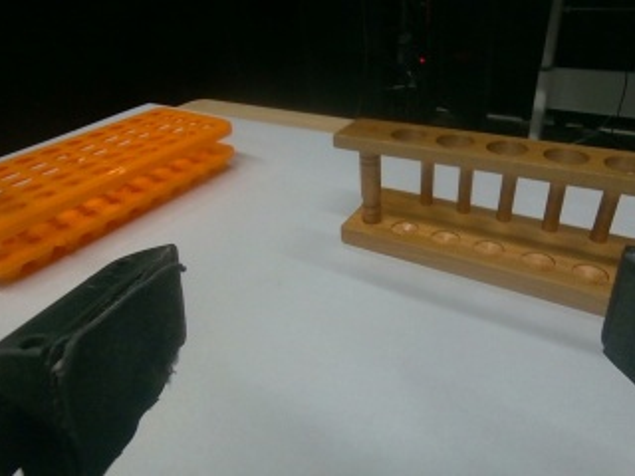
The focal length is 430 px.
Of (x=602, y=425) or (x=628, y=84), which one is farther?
(x=628, y=84)

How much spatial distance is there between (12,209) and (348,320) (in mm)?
255

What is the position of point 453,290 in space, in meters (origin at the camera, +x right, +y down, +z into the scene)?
(0.086, 0.033, 0.268)

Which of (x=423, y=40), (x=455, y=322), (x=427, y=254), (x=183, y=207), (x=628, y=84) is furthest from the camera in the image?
(x=423, y=40)

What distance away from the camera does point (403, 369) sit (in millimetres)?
223

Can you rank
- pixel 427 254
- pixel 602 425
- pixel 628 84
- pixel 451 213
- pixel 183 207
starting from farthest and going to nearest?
pixel 628 84 > pixel 183 207 > pixel 451 213 > pixel 427 254 > pixel 602 425

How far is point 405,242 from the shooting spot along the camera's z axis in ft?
0.957

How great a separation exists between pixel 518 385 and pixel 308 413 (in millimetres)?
104

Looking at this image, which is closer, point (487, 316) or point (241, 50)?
point (487, 316)

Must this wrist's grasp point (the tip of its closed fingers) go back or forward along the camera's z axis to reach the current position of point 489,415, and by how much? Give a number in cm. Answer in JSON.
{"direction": "forward", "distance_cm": 8.5}

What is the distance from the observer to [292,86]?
1.587 meters

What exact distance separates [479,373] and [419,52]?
211.7cm

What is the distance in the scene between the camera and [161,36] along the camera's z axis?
1.460 meters

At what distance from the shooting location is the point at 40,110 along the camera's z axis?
1.187 m

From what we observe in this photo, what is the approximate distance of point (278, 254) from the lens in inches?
12.72

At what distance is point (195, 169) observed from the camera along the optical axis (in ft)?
1.380

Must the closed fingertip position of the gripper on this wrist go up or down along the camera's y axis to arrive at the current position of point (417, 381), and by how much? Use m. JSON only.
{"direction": "down", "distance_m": 0.067}

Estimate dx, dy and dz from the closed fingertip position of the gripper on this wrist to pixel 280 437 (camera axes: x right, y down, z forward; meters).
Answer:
(-0.034, 0.087, 0.090)

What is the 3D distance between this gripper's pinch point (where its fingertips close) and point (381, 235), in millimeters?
195

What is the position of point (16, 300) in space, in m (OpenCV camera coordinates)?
(-0.208, 0.044, 0.314)

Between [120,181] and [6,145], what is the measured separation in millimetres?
1007

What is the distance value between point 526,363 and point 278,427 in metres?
0.129

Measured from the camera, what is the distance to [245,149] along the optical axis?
0.499 meters

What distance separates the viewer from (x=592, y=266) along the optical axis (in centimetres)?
25.0

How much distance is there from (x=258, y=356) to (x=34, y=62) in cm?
124.6

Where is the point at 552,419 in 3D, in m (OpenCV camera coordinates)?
(0.108, 0.084, 0.190)

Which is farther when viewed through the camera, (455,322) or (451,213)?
(451,213)
